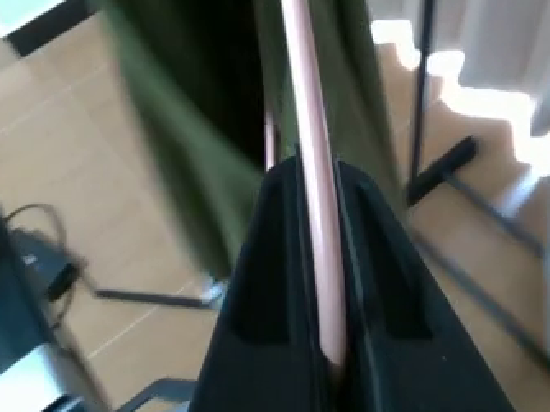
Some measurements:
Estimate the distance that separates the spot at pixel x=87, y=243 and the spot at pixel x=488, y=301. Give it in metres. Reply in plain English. Roughly 0.92 m in a straight line.
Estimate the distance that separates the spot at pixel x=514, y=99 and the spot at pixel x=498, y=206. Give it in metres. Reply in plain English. Roughly 0.27 m in a straight line.
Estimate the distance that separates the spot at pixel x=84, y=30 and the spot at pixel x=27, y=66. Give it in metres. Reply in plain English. Roughly 0.22 m in a straight line.
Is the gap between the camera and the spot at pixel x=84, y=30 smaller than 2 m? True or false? true
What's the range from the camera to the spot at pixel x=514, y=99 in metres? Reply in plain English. Its depth is about 1.20 m.
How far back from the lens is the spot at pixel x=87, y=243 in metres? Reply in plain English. The depth is 1.31 m.
